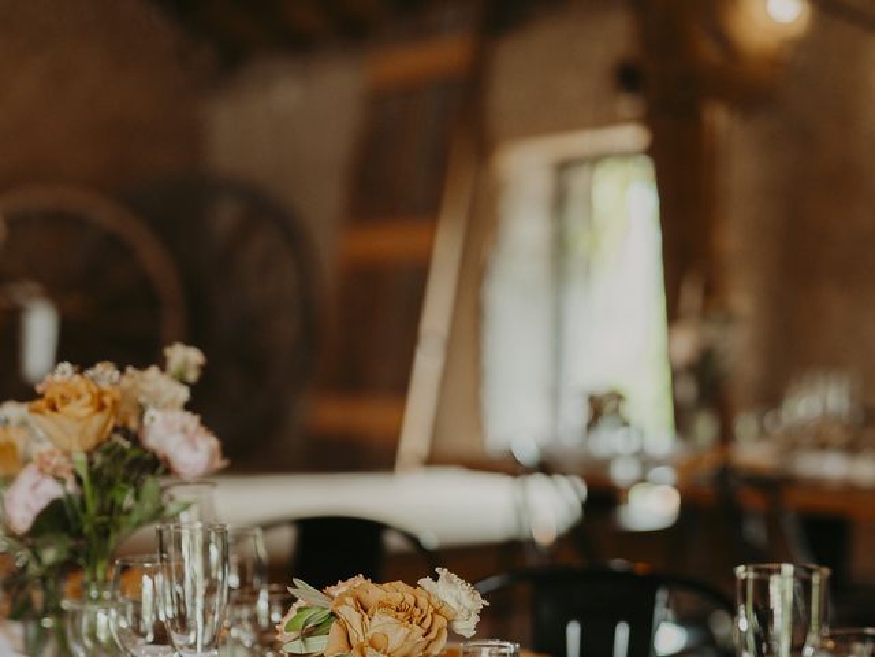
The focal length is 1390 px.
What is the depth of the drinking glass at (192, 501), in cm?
210.7
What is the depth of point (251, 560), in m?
2.00
